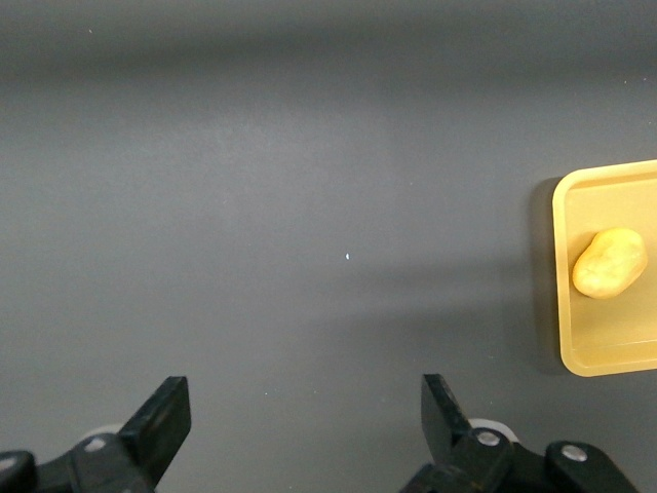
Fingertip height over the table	35.8 cm
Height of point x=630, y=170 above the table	2.5 cm
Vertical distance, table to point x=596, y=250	3.3 cm
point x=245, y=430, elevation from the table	0.0 cm
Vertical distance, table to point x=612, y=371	2.3 cm
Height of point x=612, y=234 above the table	3.3 cm
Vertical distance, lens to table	51.3 cm
